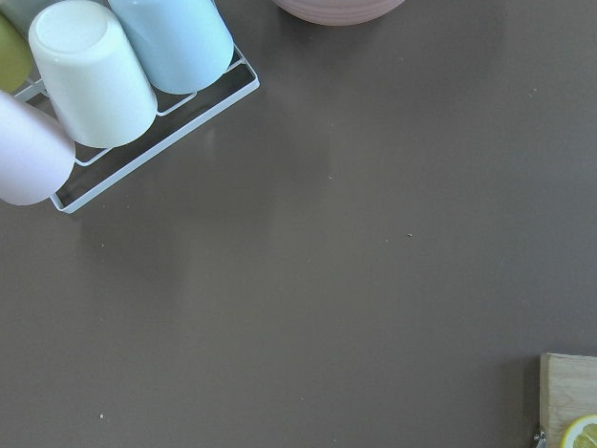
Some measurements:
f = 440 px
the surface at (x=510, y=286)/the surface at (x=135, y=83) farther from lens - the surface at (x=510, y=286)
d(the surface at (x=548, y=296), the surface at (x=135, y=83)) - 379 millimeters
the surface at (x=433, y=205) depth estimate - 407 millimeters
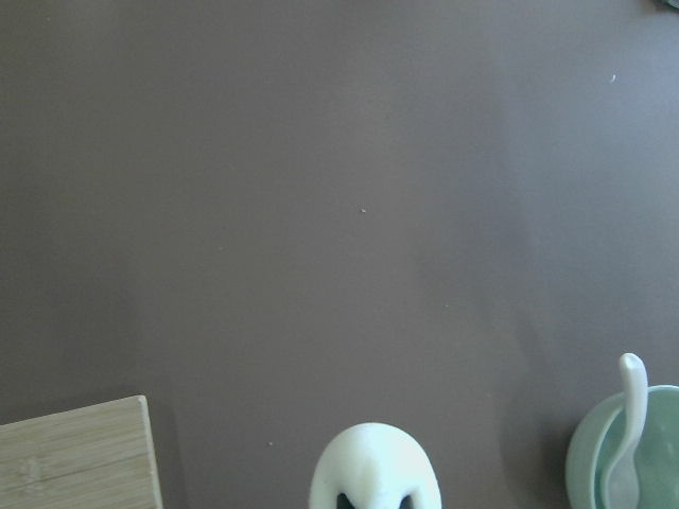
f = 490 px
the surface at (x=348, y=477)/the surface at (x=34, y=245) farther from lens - the surface at (x=34, y=245)
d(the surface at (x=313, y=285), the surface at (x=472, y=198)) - 148 millimeters
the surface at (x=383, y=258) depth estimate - 366 millimeters
